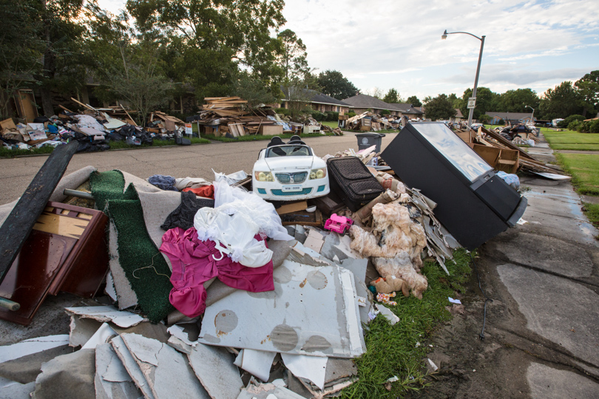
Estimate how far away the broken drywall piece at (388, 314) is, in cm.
276.7
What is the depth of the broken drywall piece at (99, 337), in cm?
193.7
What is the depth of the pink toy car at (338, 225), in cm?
375.8
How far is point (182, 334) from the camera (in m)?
2.147
